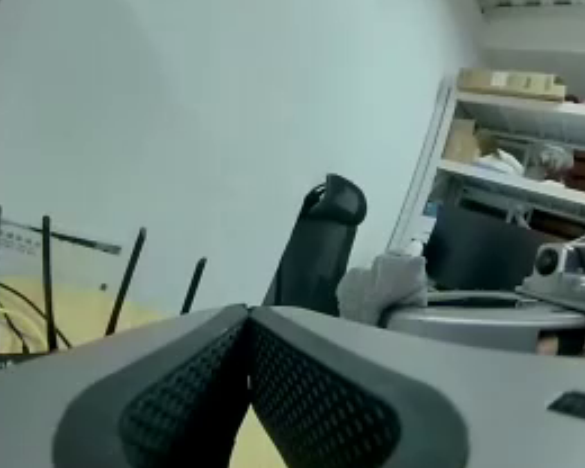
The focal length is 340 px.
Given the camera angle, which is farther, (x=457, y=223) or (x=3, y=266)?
(x=457, y=223)

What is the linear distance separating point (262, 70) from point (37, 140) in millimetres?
550

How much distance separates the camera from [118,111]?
59.5 centimetres

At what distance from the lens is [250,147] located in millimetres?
856

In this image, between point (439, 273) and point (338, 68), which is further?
point (439, 273)

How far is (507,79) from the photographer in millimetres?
1685

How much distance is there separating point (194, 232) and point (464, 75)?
191.3 cm

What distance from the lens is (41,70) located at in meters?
0.465

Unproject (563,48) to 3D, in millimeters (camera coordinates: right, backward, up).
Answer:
(2172, -2035, 1272)

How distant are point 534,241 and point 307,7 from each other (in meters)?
1.476

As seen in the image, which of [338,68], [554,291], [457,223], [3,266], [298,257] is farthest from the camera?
[457,223]

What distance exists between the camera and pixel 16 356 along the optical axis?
34.5 centimetres

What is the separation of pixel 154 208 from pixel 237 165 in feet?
0.786

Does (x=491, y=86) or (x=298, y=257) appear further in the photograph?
(x=491, y=86)

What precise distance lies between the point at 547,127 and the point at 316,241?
181.3 centimetres

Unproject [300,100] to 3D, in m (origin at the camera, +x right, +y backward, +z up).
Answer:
(0.028, -0.905, 0.374)

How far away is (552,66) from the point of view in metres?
2.246

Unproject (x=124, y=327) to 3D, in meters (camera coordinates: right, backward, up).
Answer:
(-0.307, -0.610, -0.189)

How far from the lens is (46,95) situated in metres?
0.491

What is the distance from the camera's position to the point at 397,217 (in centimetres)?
211.0

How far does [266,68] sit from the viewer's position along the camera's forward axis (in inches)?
30.99

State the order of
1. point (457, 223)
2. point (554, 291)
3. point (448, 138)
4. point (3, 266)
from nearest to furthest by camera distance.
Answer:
point (554, 291) → point (3, 266) → point (457, 223) → point (448, 138)

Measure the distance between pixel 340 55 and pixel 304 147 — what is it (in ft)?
1.034
